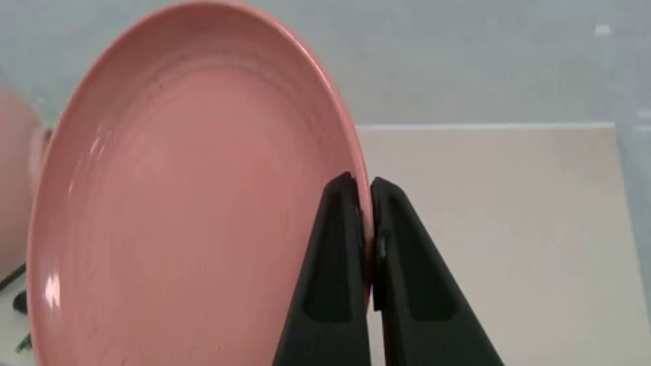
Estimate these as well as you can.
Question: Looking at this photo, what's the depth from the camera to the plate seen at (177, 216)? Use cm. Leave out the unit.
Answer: 18.3

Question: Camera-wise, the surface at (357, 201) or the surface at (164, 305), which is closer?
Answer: surface at (357, 201)

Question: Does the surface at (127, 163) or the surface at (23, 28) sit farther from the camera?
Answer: surface at (23, 28)

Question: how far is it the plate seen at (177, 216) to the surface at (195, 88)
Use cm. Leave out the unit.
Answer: 5.3

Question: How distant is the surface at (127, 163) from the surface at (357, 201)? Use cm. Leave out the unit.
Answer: 13.0

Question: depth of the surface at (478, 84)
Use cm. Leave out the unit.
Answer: 65.6

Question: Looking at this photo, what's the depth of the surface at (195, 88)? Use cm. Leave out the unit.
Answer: 17.9

